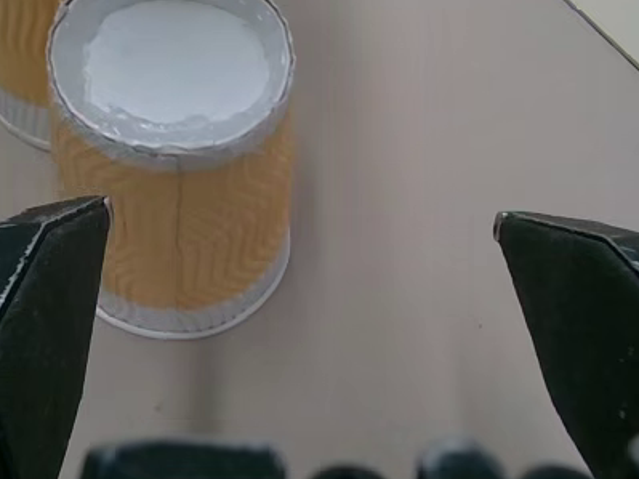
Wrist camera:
Estimate the camera's range to the spot at (x=23, y=446). Tell me briefly.
Answer: 6.4 cm from the camera.
Estimate the camera's range to the spot at (x=623, y=314). Tell me briefly.
Answer: 7.5 cm from the camera.
Estimate the camera's range to the spot at (x=391, y=314). Tell me briefly.
Answer: 21.1 cm from the camera.
Estimate the camera's range to the spot at (x=26, y=144). Tell me briefly.
Answer: 21.7 cm from the camera.
Estimate the camera's range to the spot at (x=44, y=215). Tell me briefly.
Answer: 8.0 cm from the camera.
Estimate the camera's range to the spot at (x=396, y=401). Tell me briefly.
Answer: 19.8 cm from the camera.
Can you tell how far the spot at (x=575, y=61) is from the camera? Tell me briefly.
Answer: About 29.6 cm.
